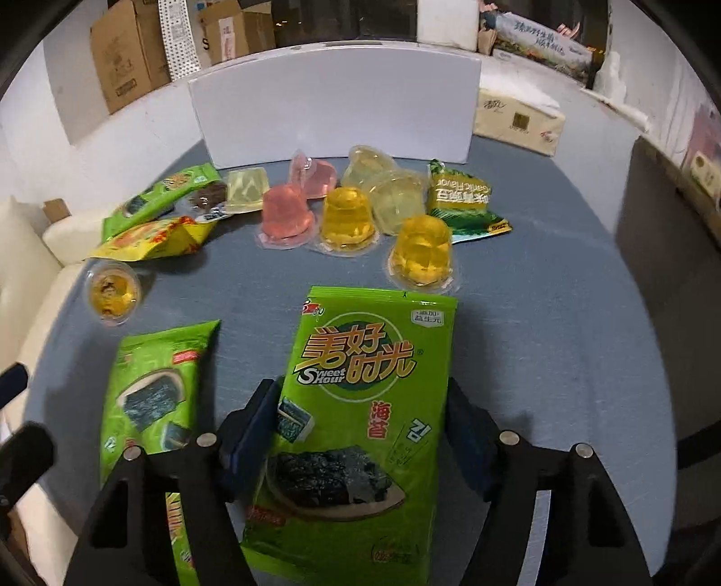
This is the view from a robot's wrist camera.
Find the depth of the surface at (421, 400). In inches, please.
About 4.0 in from the camera.
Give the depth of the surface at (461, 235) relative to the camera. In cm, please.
I'd say 17.8 cm.
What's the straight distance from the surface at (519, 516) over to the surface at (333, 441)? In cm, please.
That's roughly 7.0 cm.
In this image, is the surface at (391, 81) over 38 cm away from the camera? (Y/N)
N.
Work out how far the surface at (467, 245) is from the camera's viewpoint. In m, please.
0.176 m.
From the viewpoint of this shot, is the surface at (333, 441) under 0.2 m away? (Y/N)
Y.
